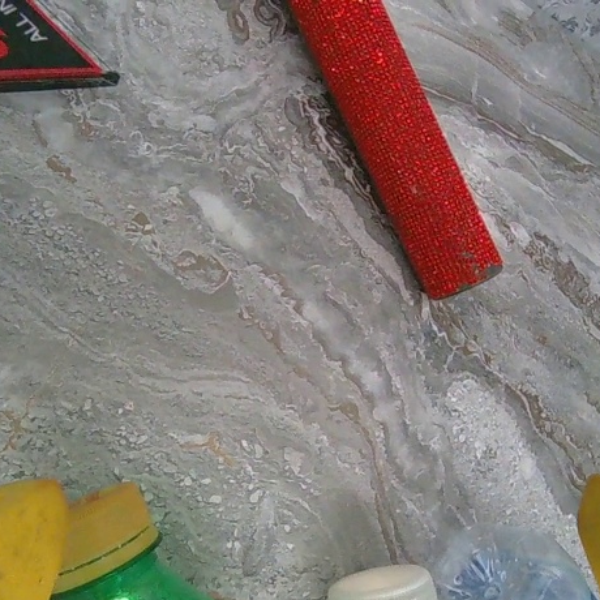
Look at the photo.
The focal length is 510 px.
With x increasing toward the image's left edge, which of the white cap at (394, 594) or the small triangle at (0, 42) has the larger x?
The small triangle
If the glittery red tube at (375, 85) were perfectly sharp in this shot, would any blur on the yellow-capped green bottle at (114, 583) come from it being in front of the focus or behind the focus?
In front of the focus
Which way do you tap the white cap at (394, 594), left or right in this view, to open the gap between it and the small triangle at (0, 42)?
Right
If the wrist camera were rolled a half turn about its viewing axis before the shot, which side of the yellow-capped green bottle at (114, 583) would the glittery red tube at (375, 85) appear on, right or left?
Left
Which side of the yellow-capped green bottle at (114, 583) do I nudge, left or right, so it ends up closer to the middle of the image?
Left
